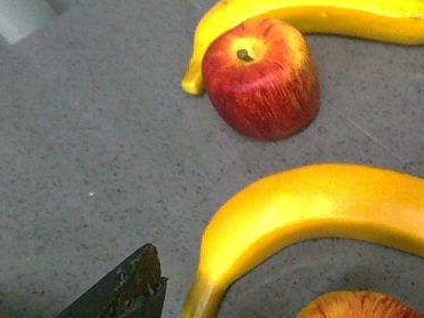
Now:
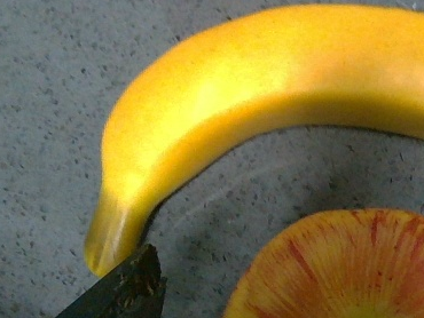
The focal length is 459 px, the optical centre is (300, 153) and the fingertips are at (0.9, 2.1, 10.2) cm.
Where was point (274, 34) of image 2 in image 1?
[314, 181]
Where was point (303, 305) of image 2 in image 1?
out of view
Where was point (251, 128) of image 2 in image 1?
[295, 237]
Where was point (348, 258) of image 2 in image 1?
[348, 315]
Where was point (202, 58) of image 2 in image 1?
[269, 193]
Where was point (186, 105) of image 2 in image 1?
[257, 221]
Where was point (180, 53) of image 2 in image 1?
[255, 187]
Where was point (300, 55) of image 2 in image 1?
[330, 195]
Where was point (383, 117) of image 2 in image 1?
[380, 236]
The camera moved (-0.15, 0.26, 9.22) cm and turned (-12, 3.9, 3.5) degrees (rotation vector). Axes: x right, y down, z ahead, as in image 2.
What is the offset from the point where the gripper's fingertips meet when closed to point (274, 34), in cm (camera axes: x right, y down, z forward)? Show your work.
Match in image 1: (314, 181)
Lens distortion: small
Without the rotation = (314, 181) rotated by (12, -3.9, -3.5) degrees = (281, 84)
Shift in y = 84 - 34 = 50 px
Pixels from centre = 84 - 153 = -69 px
Depth = (focal length * move down - pixels from centre * move ahead) / shift = (459 * 0.26 - (-69) * 9.22) / 50 = (119.34 - (-636.18)) / 50 = 755.52 / 50 = 15.1 cm
Right of the camera = (x - centre x) * depth / focal length = (274 - 300) * 15.1 / 459 = -0.9 cm
Down from the camera = (y - centre y) * depth / focal length = (34 - 153) * 15.1 / 459 = -3.9 cm
From the fingertips = (right, down, depth) - fingertips = (-0.9, -3.9, 15.1) - (0.9, 2.1, 10.2) = (-1.8, -6.0, 4.9) cm
Would closing now pinch that exact spot? no
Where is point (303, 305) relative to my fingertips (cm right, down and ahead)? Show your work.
Match in image 1: out of view, so can't triangulate
Depth ≈ 8.3 cm
Right of the camera = (x - centre x) * depth / focal length = (303 - 300) * 8.3 / 459 = 0.1 cm
Down from the camera = (y - centre y) * depth / focal length = (305 - 153) * 8.3 / 459 = 2.7 cm
From the fingertips = (right, down, depth) - fingertips = (0.1, 2.7, 8.3) - (0.9, 2.1, 10.2) = (-0.8, 0.6, -1.9) cm
Would closing now pinch that exact spot? yes
